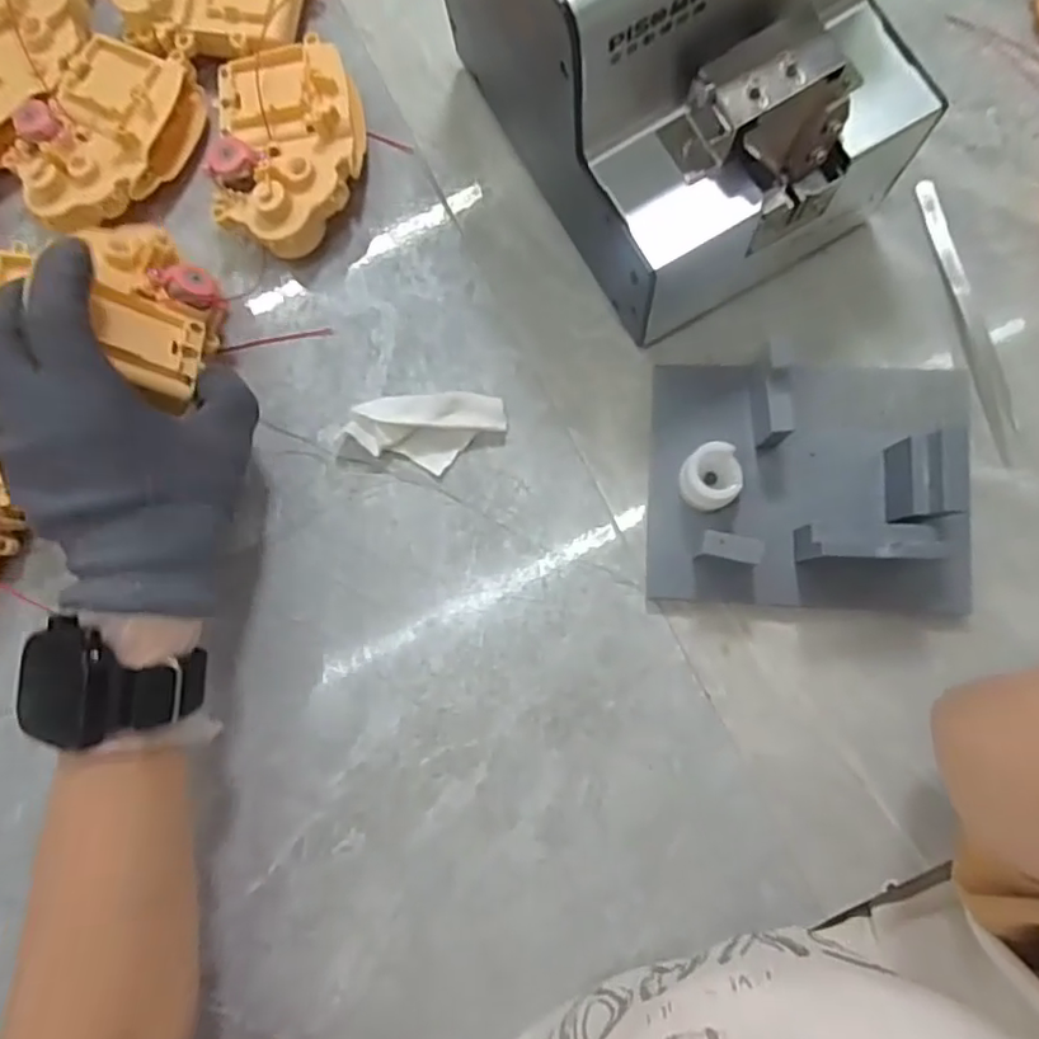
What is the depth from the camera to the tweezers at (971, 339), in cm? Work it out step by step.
Edges: (919, 180), (1012, 459)
True size across the line of sight ≈ 13.5 cm
Size in pixels = √((1012 - 919)² + (459 - 180)²) = 294 px
Focal length ≈ 730 px
Depth = focal length × true size / size in pixels = 730 × 13.5 / 294 = 33.5 cm
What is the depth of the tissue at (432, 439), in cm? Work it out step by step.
Edges: (340, 442), (507, 430)
True size across the line of sight ≈ 8.0 cm
Size in pixels = √((507 - 340)² + (442 - 430)²) = 167 px
Depth = focal length × true size / size in pixels = 730 × 8.0 / 167 = 35.0 cm
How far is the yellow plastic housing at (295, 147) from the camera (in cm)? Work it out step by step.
Edges: (285, 44), (285, 260)
True size across the line of sight ≈ 10.7 cm
Size in pixels = 260 - 44 = 216 px
Depth = focal length × true size / size in pixels = 730 × 10.7 / 216 = 36.2 cm
